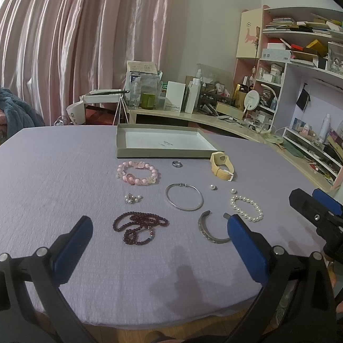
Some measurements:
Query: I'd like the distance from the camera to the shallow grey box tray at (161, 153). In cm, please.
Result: 39.9 centimetres
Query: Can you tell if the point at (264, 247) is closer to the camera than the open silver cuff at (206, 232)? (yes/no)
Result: yes
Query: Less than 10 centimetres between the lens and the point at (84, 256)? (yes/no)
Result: no
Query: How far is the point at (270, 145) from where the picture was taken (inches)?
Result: 32.1 inches
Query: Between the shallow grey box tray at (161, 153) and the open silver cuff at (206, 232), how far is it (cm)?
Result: 22.8 centimetres
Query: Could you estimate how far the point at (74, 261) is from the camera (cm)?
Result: 6.8 centimetres
